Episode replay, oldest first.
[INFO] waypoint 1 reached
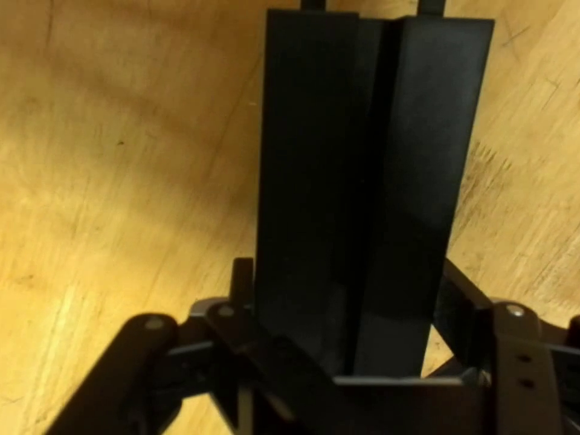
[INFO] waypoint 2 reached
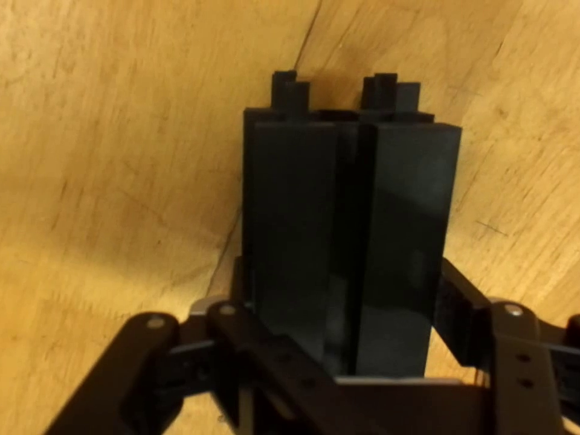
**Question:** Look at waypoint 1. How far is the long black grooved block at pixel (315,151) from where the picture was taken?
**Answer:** Measured from the camera, the long black grooved block at pixel (315,151) is 5.5 inches away.

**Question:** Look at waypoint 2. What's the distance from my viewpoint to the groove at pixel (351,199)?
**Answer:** The groove at pixel (351,199) appears at a camera distance of 5.8 inches.

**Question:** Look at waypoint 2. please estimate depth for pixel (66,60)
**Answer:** The depth of pixel (66,60) is 7.0 inches.

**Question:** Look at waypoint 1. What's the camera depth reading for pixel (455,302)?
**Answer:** Measured from the camera, pixel (455,302) is 5.7 inches away.

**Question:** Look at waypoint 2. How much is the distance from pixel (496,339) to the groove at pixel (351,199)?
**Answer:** The groove at pixel (351,199) lies at a distance from pixel (496,339) of about 2.4 inches.

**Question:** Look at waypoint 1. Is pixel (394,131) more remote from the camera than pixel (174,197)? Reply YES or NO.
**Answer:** NO

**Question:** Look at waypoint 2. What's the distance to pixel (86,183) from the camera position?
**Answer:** Pixel (86,183) appears at a camera distance of 7.6 inches.

